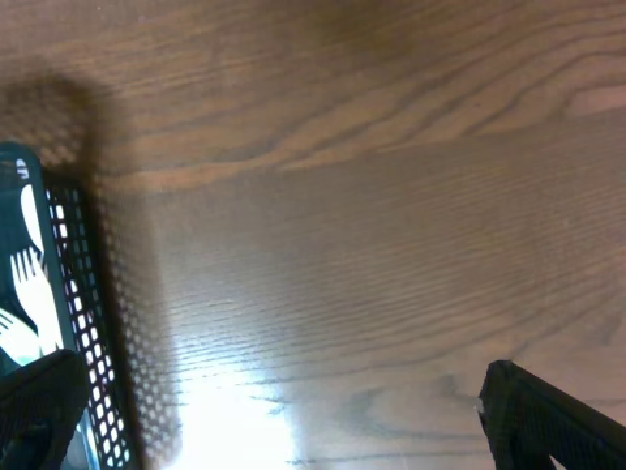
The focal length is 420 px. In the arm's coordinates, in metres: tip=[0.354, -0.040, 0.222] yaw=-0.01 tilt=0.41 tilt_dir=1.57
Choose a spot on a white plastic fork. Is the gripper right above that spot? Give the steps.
White plastic fork: pixel (7, 330)
Spot straight below the gripper: (282, 273)
Gap right in the image ≈ -0.207 m
Gap up in the image ≈ -0.044 m
Image right, in the arm's axes = (cos(yaw), sin(yaw)) = (cos(-0.01), sin(-0.01)) = (1.000, -0.010)
Image up, in the arm's axes = (-sin(yaw), cos(yaw)) = (0.010, 1.000)
Move = gap right × image right + gap up × image up = -0.207 × (1.000, -0.010) + (-0.044) × (0.010, 1.000) = (-0.207, -0.042) m
Goal = tip + move = (0.354, -0.040) + (-0.207, -0.042) = (0.147, -0.082) m
Length of the move = √((-0.207)² + (-0.042)²) = 0.211 m
Lined up (within 0.02 m)? 0.211 ≥ 0.02, so no
